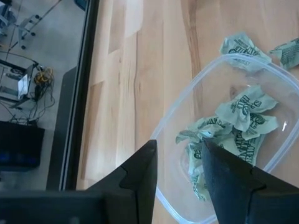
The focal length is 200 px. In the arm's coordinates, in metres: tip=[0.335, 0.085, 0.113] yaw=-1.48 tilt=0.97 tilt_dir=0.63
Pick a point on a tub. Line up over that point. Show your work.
Tub: pixel (294, 133)
Going straight down, the gripper lands at: (242, 173)
Offset right in the image ≈ 0.049 m
Offset up in the image ≈ 0.028 m
Image right, in the arm's axes = (cos(yaw), sin(yaw)) = (cos(-1.48), sin(-1.48)) = (0.091, -0.996)
Image up, in the arm's axes = (-sin(yaw), cos(yaw)) = (0.996, 0.091)
Move = offset right × image right + offset up × image up = 0.049 × (0.091, -0.996) + 0.028 × (0.996, 0.091) = (0.032, -0.046) m
Target = tip + move = (0.335, 0.085) + (0.032, -0.046) = (0.367, 0.039) m
Length of the move = √(0.032² + (-0.046)²) = 0.056 m
Lined up to begin with (within 0.02 m)? 0.056 ≥ 0.02, so no
